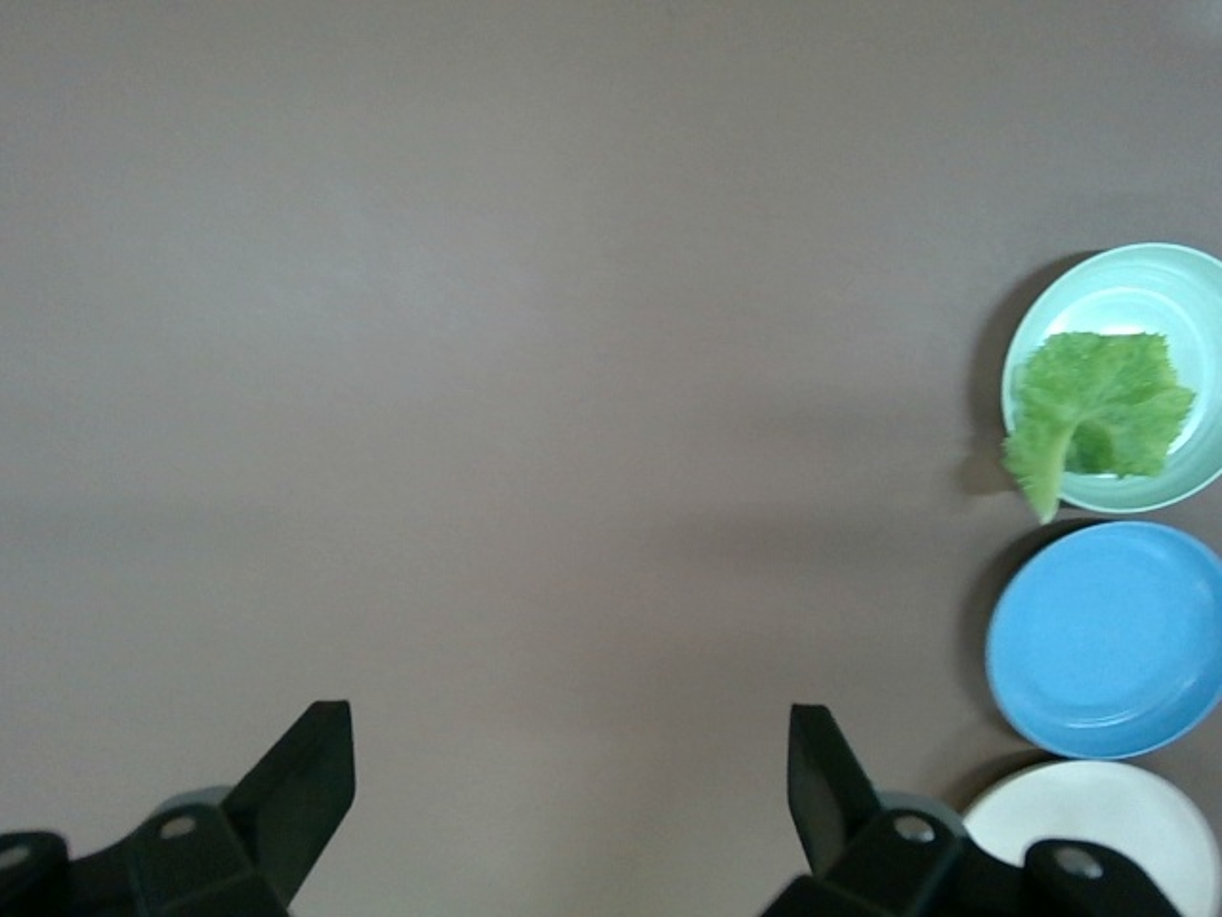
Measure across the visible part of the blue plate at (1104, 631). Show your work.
True size ≈ 19.5 cm
Edge pixels: (1103, 524), (1103, 757)
Size in the image = 757 - 524 = 233 px
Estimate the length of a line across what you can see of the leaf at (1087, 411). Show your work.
True size ≈ 14.4 cm
Edge pixels: (1005, 447), (1176, 374)
Size in the image = √((1176 - 1005)² + (447 - 374)²) = 186 px
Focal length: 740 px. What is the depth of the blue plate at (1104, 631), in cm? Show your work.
Depth = focal length · true size / size in the image = 740 · 19.5 / 233 = 61.9 cm
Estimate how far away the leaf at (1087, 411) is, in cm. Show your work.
Depth = focal length · true size / size in the image = 740 · 14.4 / 186 = 57.3 cm
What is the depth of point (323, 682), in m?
0.608
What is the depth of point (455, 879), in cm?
63.8
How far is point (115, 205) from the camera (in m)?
0.547
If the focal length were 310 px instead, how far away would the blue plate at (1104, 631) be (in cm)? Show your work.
Depth = focal length · true size / size in the image = 310 · 19.5 / 233 = 25.9 cm
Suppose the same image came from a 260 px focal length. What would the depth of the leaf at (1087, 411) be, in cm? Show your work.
Depth = focal length · true size / size in the image = 260 · 14.4 / 186 = 20.1 cm
